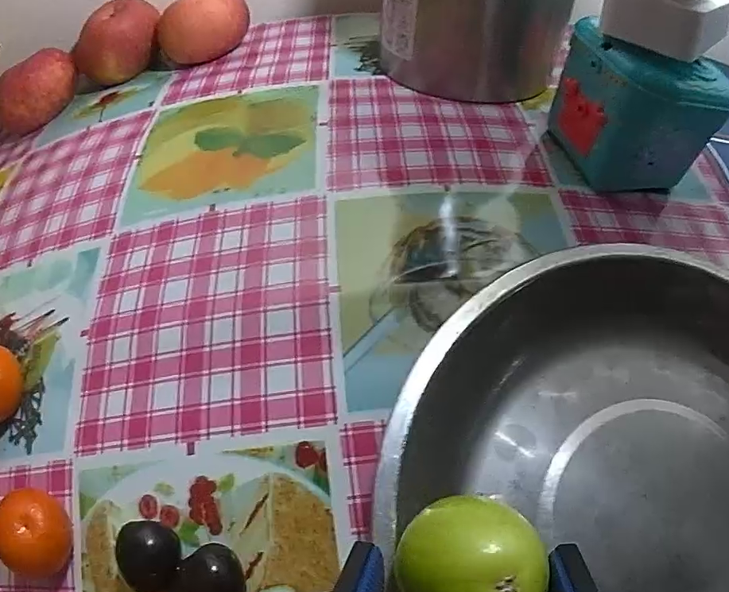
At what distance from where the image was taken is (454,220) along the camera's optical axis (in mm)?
240

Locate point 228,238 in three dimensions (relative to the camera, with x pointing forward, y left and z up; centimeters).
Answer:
(24.0, 6.8, 3.1)

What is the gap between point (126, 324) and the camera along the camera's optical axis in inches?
8.48

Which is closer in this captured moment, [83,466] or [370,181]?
[83,466]

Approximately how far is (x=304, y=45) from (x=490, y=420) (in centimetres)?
32.8

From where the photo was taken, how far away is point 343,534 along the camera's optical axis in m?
0.16

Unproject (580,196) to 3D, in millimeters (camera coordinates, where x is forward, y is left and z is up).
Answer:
(252, -116, 61)

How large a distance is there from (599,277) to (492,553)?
0.14 m

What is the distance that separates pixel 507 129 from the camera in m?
0.28

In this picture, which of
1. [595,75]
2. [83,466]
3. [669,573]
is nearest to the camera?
[669,573]

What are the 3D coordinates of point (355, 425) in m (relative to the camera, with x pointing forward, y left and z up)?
(0.183, 0.004, -0.049)

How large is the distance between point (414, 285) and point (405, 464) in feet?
0.31

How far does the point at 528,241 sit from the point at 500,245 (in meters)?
0.01

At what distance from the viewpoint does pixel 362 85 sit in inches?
12.52

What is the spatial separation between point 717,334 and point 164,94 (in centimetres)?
38.6

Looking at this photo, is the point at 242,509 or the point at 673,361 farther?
the point at 673,361

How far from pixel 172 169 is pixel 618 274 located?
24.7 cm

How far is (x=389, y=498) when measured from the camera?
0.14 meters

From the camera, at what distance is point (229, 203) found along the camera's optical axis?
253 millimetres

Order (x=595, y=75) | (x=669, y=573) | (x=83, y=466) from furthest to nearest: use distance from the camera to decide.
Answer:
(x=595, y=75) > (x=83, y=466) > (x=669, y=573)

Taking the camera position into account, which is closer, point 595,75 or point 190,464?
point 190,464

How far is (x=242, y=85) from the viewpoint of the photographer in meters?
0.33

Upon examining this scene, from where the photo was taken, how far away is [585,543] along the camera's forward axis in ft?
0.49
